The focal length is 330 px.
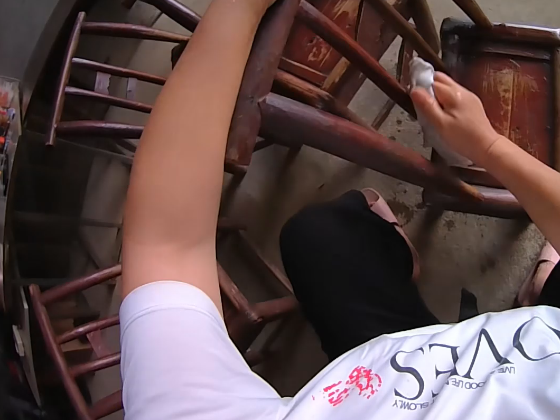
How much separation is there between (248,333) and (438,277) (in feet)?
1.588

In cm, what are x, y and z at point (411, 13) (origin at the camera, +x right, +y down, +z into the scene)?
(27.1, -44.1, 58.6)

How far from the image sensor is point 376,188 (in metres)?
0.834

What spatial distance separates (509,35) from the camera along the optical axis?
403mm

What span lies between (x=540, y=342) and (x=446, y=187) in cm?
25.0

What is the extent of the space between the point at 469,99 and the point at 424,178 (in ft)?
0.364

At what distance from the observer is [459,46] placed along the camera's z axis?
46.0cm

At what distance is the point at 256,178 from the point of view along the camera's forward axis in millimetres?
1063

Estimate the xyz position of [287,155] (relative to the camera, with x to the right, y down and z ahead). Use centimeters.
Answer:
(2.3, -16.5, 98.6)

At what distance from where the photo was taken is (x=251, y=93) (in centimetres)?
25.2

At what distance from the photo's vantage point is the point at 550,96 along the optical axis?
0.383 m

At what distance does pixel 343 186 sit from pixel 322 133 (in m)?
0.620

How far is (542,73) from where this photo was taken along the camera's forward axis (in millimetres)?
392

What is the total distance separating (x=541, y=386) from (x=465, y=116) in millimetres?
286

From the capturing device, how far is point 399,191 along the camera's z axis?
803 millimetres

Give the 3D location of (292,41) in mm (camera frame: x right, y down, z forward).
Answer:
(14, -384, 681)

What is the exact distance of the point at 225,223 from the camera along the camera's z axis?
1.086 m
